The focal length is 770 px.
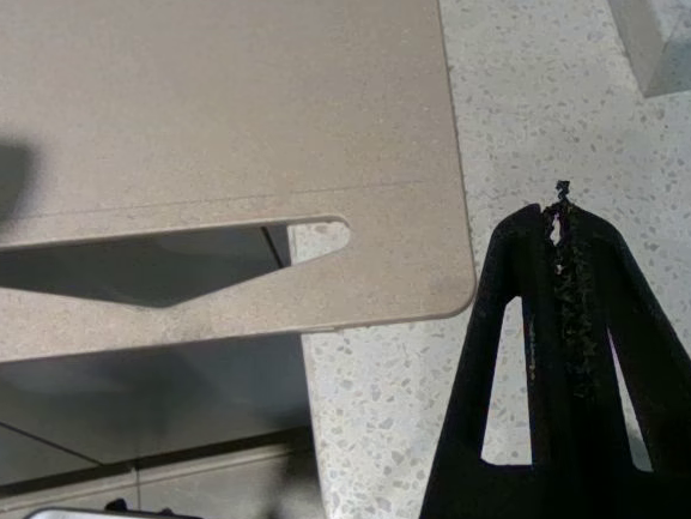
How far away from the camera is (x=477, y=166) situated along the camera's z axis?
328 mm

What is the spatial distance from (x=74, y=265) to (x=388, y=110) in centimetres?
14.2

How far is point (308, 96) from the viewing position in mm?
342

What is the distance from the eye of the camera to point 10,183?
33.4 centimetres

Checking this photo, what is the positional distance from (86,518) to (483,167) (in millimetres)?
731

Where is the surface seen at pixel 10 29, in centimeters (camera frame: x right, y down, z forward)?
(-14.5, -10.2, 36.7)

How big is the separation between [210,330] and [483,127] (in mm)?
144

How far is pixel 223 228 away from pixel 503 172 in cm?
11.9

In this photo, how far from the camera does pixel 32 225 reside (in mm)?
326

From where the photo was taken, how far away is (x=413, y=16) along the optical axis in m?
0.359

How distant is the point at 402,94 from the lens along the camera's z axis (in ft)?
1.116

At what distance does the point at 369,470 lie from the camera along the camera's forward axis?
0.282 meters

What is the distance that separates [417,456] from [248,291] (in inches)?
3.57

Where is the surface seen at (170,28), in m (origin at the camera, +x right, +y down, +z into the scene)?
(-0.077, -0.104, 0.362)

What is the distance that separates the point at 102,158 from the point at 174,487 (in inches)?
35.85

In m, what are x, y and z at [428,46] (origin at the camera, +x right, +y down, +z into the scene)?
(0.039, -0.098, 0.351)

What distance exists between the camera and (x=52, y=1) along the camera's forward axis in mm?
373

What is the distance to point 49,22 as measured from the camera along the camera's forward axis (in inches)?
14.48
